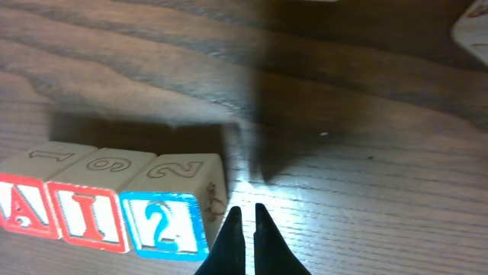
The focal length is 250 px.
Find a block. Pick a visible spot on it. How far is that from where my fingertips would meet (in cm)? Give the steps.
Where the fingertips would meet: at (241, 227), depth ≈ 9.5 cm
Block: at (85, 187), depth ≈ 8.5 cm
Forward = object depth - fingertip depth = 8.5 - 9.5 = -1.0 cm
Right of the fingertips ≈ -5.4 cm
Down from the fingertips ≈ -1.7 cm
Total distance = √(forward² + right² + down²) = √((-1.0)² + (-5.4)² + (-1.7)²) = 5.7 cm
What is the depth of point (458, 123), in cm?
8.3
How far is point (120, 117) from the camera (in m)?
0.106
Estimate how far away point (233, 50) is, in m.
0.087
